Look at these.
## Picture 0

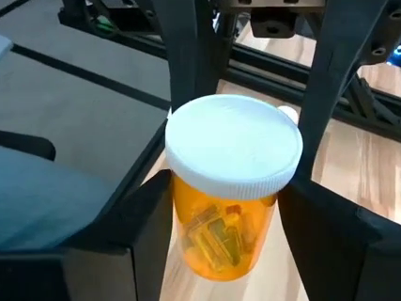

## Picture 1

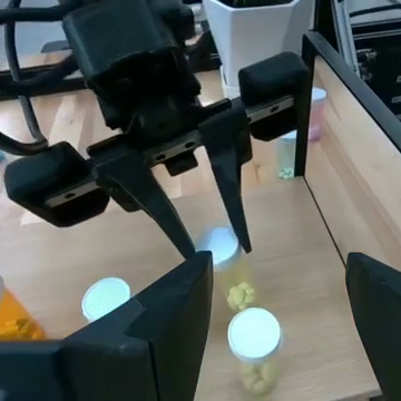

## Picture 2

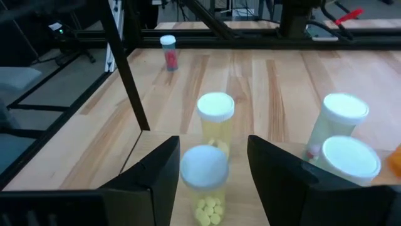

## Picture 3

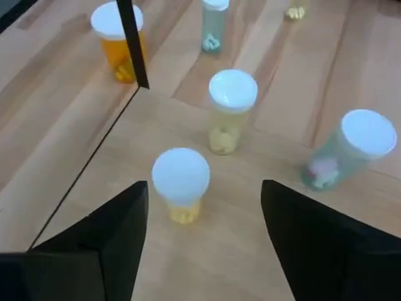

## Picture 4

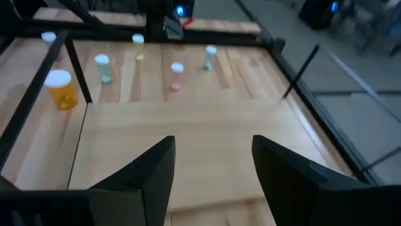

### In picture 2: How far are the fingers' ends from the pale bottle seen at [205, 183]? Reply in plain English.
Estimated at 0.021 m.

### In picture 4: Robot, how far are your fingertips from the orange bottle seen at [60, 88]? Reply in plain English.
0.371 m.

